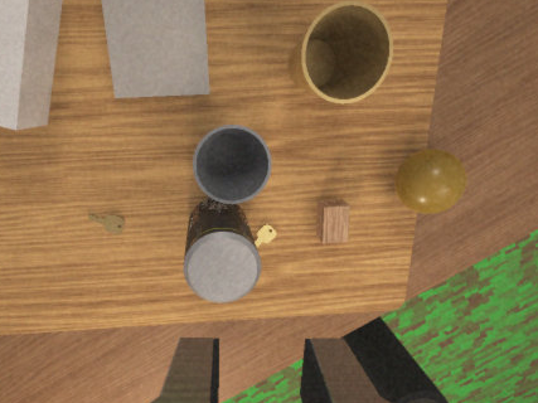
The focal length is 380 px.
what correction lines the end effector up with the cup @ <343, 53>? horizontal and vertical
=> 10.2 cm to the right, 10.2 cm up
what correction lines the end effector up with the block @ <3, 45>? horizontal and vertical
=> 18.2 cm to the left, 10.1 cm up
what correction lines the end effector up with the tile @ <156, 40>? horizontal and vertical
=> 7.3 cm to the left, 11.2 cm up
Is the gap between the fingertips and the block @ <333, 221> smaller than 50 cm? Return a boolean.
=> true
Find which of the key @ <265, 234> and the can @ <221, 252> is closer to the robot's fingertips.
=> the can
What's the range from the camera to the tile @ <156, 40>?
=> roughly 36.0 cm
